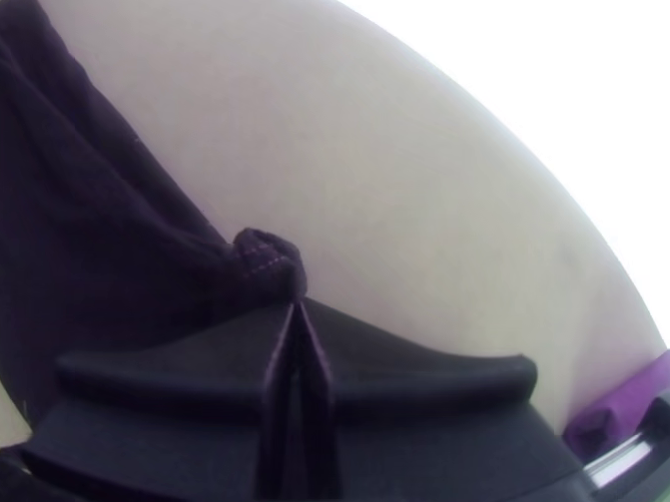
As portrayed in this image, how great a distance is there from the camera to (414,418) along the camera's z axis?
0.135 feet

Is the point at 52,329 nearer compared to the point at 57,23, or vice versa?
the point at 52,329

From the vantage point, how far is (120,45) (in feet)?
0.618

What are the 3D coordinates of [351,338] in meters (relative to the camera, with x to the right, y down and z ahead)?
(0.004, 0.018, 0.067)

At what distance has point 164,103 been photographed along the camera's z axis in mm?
186

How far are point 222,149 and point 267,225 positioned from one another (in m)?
0.053

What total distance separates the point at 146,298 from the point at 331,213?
0.368 ft

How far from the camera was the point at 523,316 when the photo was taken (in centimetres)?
18.9

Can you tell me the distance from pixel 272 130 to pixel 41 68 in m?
0.205

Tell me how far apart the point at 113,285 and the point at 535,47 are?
1.196 feet

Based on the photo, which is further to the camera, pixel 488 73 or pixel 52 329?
pixel 488 73

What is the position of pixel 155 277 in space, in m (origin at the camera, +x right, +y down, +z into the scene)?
(-0.095, 0.016, 0.165)

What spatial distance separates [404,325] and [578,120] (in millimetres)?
220

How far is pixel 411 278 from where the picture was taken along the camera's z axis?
0.611 ft

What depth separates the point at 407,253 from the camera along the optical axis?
0.187m

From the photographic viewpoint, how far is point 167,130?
184 millimetres

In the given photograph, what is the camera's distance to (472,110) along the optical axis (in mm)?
202

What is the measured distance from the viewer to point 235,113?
0.189m

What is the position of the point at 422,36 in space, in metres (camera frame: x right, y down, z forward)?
(0.068, -0.152, 0.206)

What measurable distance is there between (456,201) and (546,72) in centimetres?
16.0
